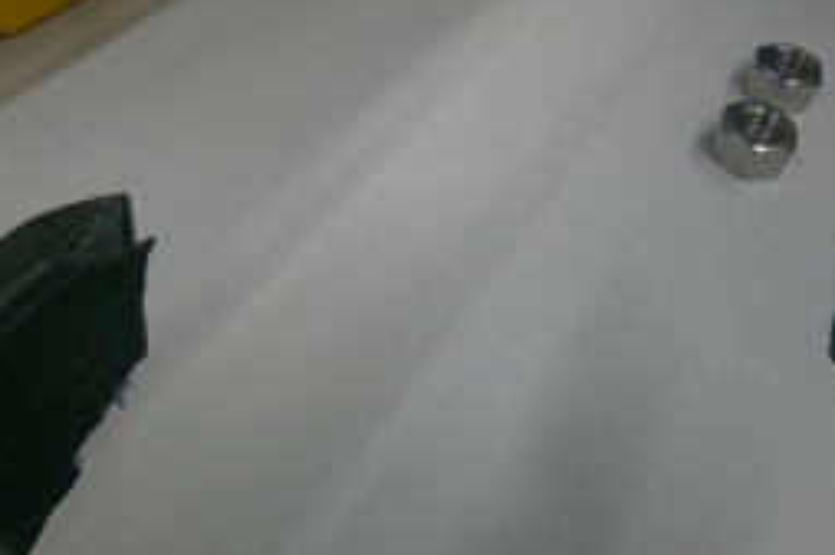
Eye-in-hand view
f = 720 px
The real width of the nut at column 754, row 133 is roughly twenty-one millimetres.
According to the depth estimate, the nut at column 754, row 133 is two hundred seven millimetres from the camera.
